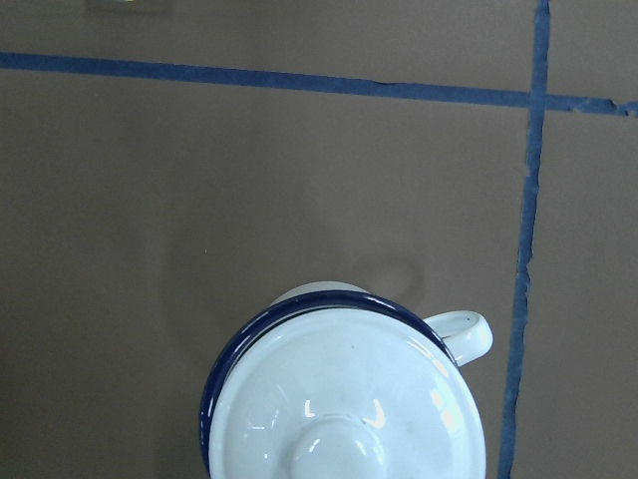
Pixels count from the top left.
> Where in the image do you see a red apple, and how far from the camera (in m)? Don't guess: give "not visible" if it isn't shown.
not visible
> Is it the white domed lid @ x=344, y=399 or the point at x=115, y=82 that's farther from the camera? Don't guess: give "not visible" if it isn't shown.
The point at x=115, y=82.
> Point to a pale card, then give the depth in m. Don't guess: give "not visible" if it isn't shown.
not visible
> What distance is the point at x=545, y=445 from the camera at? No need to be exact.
0.30 m.
